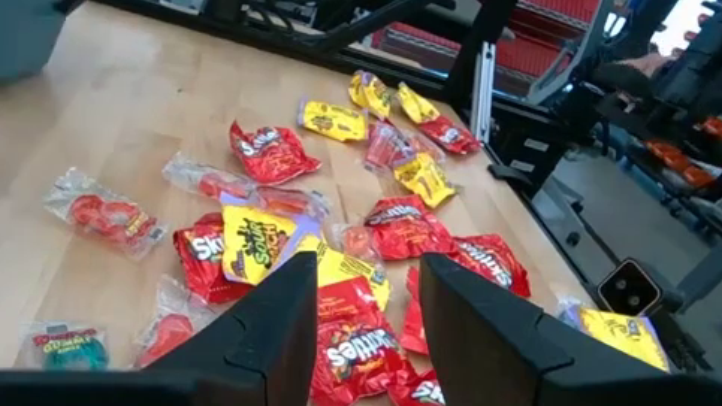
Prompt: Does the point at (124, 344) appear closer to the camera than the point at (30, 11) in this picture?
Response: Yes.

Prompt: Does the point at (287, 176) appear closer to the camera than the point at (537, 39) in this picture?
Response: Yes.

Prompt: Does the point at (697, 360) appear closer to the camera than the point at (87, 173) in this picture?
Response: No.

Prompt: Checking: how far is the point at (290, 238) from my camera right now? Tell me briefly.
Response: Approximately 13 inches.

Prompt: Estimate the true distance between the point at (697, 360) and the point at (287, 176). Tell me briefly.
Response: roughly 14 inches

